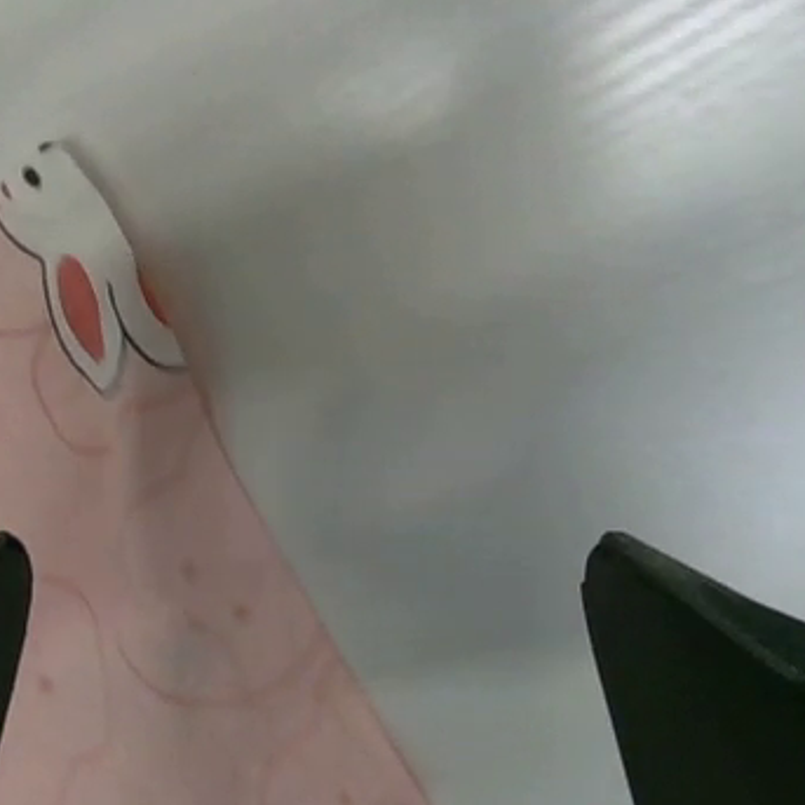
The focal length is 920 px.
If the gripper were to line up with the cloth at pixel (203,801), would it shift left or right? left
